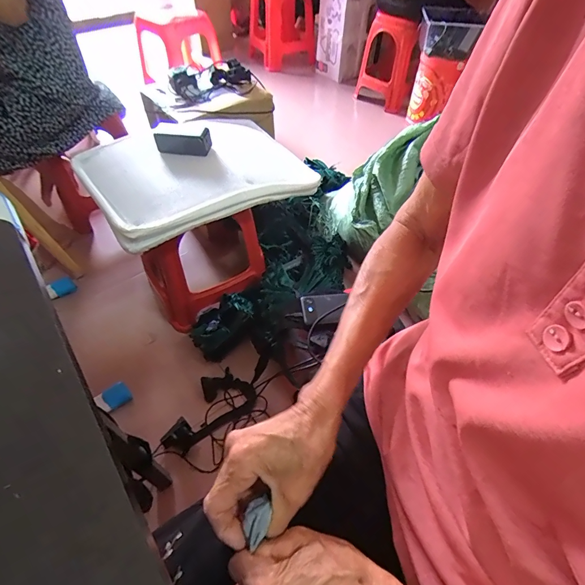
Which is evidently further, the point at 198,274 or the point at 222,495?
the point at 198,274

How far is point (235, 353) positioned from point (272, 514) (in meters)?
0.836

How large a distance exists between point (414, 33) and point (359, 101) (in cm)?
47.5

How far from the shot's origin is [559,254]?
16.6 cm

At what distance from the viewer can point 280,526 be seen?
27.7cm

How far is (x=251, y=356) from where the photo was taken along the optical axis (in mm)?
1116

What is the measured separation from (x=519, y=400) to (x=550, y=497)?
48mm

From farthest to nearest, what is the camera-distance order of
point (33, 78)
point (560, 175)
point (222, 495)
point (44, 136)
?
point (44, 136) > point (33, 78) > point (222, 495) > point (560, 175)

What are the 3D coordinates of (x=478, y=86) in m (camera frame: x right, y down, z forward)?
(0.123, -0.136, 0.237)

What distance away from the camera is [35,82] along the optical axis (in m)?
1.024

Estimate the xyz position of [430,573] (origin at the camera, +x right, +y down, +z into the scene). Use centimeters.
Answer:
(10.0, 20.4, 26.1)

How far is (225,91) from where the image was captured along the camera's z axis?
115.9cm

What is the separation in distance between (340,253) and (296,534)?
976 millimetres

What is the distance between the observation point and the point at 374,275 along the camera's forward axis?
358mm

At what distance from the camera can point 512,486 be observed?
0.654 ft

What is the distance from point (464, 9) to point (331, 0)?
31.82 inches

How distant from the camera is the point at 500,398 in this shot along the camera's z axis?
0.644 feet

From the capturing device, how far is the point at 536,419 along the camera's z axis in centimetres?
17.4

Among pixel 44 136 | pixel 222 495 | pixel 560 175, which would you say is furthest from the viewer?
pixel 44 136

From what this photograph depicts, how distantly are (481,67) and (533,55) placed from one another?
51 millimetres

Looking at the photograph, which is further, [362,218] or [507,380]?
[362,218]

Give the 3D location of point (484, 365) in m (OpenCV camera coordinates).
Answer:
(0.114, 0.043, 0.214)

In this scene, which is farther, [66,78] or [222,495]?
[66,78]
